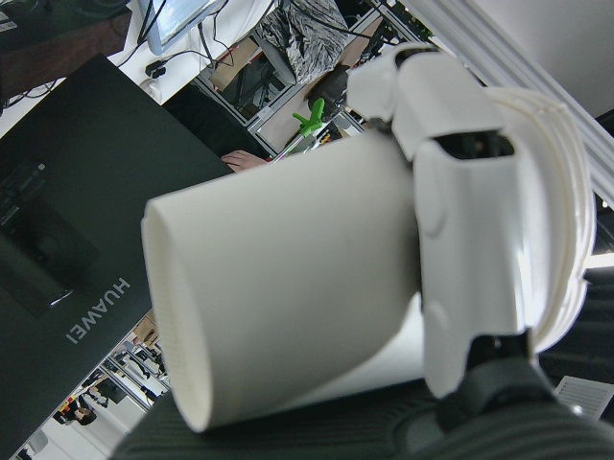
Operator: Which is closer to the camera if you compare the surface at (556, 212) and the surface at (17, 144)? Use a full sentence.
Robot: In the depth comparison of the surface at (556, 212) and the surface at (17, 144), the closer one is the surface at (556, 212).
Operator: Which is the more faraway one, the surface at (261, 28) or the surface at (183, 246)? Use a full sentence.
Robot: Comparing how far the surface at (261, 28) and the surface at (183, 246) are from the camera, the farther is the surface at (261, 28).
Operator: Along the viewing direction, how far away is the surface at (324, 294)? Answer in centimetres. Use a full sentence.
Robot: The z-distance from the camera to the surface at (324, 294) is 10.6 cm.
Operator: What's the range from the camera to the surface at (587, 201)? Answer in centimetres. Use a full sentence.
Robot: The z-distance from the camera to the surface at (587, 201) is 11.6 cm.
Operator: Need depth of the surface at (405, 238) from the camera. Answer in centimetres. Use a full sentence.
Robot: The surface at (405, 238) lies at roughly 11.1 cm from the camera.
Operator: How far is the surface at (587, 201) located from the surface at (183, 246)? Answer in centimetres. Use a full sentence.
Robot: The segment joining the surface at (587, 201) and the surface at (183, 246) has a length of 10.4 cm.
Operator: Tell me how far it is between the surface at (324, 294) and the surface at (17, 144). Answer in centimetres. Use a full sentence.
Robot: From the surface at (324, 294) to the surface at (17, 144) it is 67.3 cm.
